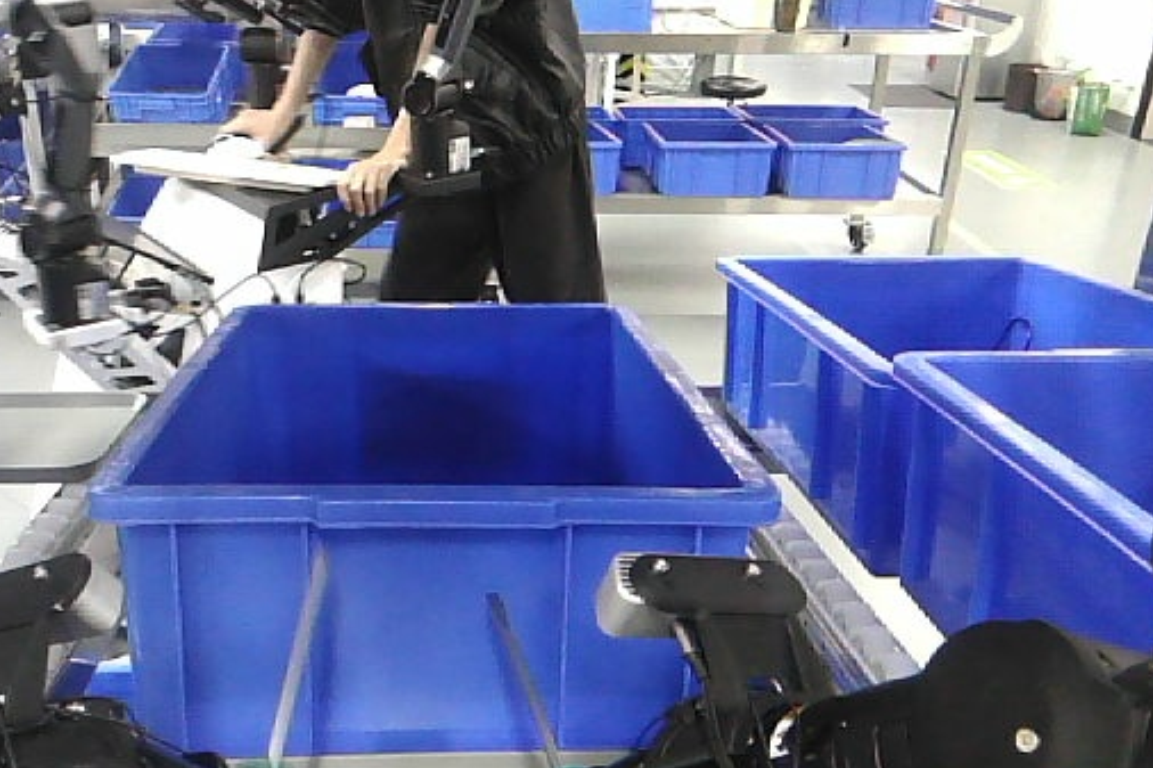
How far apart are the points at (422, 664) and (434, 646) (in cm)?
1.2
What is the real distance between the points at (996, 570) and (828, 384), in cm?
29.2
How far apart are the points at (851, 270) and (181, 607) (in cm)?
92.1
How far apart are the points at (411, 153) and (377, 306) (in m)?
0.887
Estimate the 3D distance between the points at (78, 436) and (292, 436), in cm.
28.3
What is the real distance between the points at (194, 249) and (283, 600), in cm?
137.3
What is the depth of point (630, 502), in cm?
56.1
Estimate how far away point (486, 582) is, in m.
0.593
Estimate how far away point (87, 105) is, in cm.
142.2
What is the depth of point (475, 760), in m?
0.609
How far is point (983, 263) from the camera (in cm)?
125.6
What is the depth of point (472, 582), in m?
0.593
